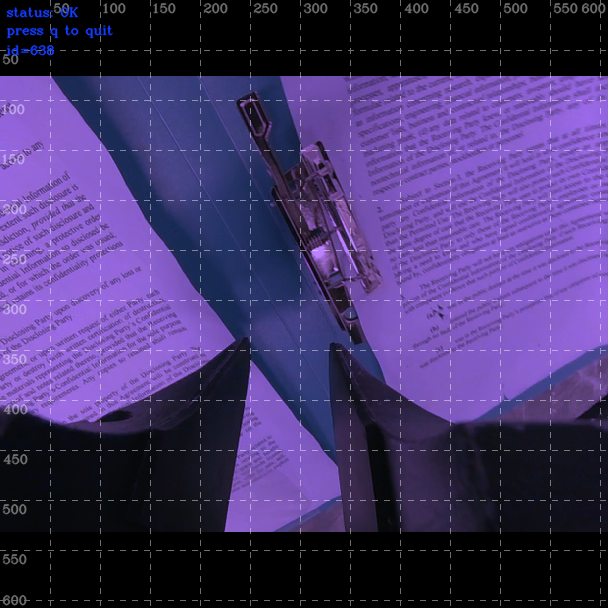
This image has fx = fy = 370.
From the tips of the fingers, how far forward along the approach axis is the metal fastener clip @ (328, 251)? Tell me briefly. Close to 1.9 in.
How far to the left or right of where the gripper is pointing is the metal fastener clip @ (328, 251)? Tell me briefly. About 0.7 in right.
